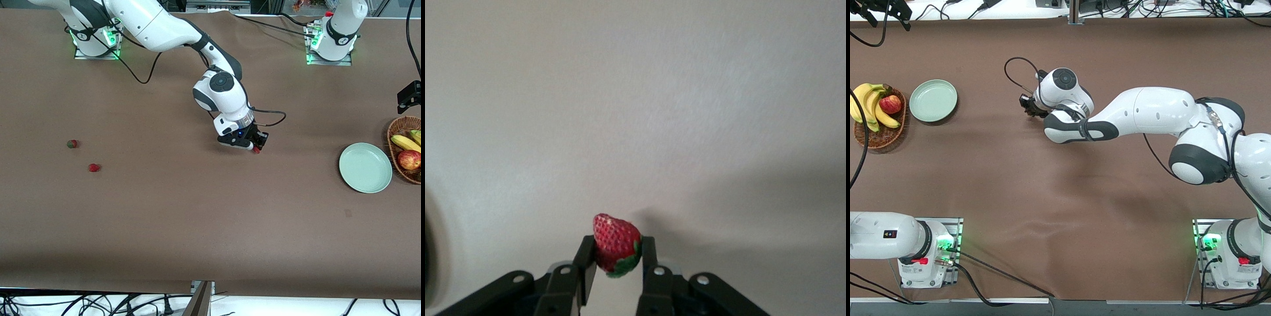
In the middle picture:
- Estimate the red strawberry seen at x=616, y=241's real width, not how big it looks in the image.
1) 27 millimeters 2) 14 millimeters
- 1
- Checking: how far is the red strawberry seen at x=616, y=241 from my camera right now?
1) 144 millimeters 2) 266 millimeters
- 1
